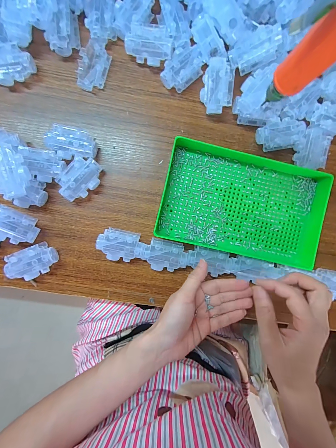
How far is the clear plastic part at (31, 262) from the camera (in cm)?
31.5
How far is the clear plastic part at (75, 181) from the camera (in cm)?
31.6
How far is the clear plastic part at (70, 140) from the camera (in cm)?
31.4
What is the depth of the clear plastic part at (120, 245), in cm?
32.3
